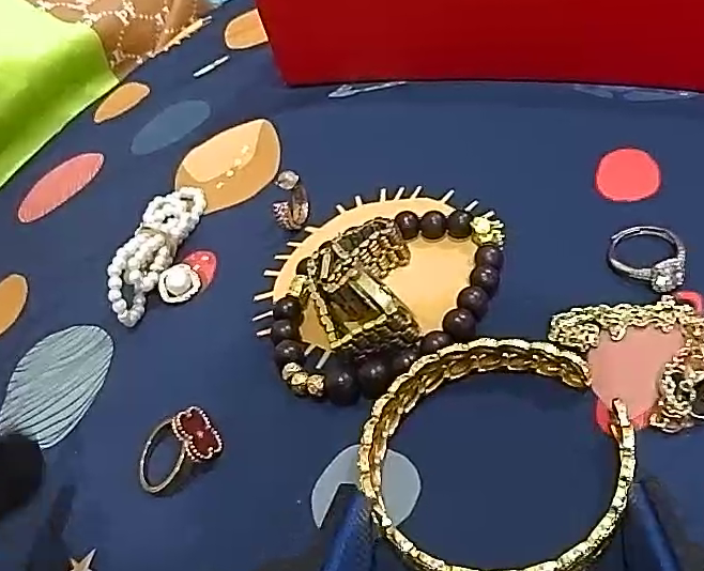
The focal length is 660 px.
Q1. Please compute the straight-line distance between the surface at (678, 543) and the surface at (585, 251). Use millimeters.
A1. It comes to 98 mm.

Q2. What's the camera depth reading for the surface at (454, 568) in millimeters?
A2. 116 mm.

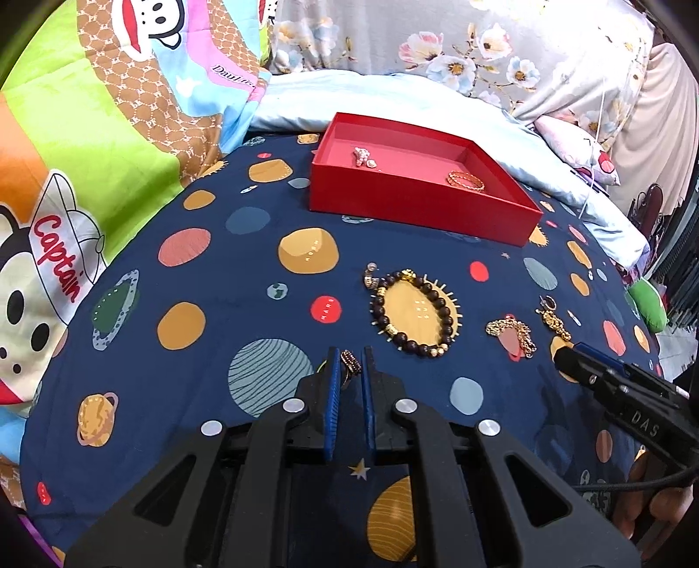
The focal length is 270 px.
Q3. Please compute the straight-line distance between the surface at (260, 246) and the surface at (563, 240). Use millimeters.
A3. It comes to 407 mm.

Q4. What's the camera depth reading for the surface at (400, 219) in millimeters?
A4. 247 mm.

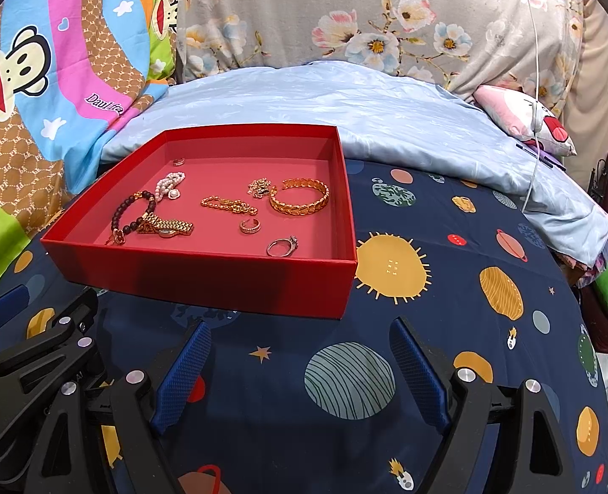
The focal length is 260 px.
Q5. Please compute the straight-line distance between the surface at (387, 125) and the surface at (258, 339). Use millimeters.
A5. It comes to 399 mm.

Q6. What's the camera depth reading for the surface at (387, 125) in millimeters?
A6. 395 mm.

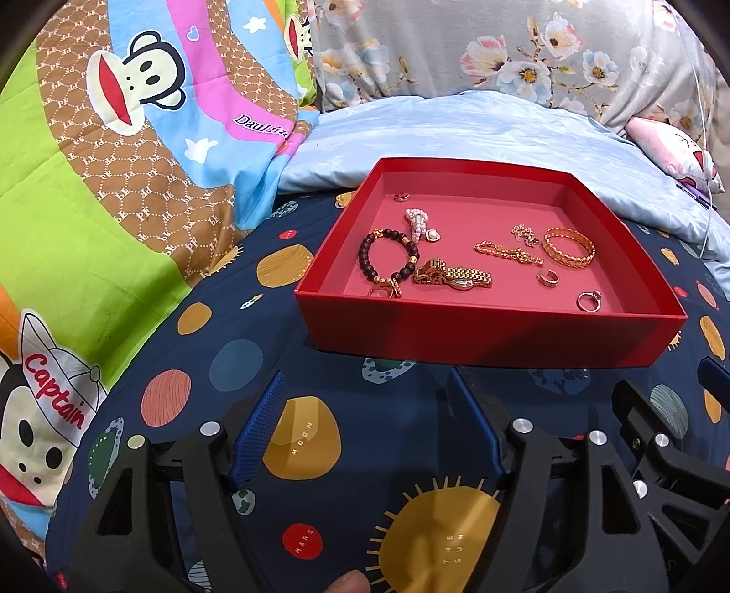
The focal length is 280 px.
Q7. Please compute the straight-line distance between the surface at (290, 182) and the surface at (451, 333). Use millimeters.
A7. It comes to 318 mm.

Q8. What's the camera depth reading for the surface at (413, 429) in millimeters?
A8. 128 mm.

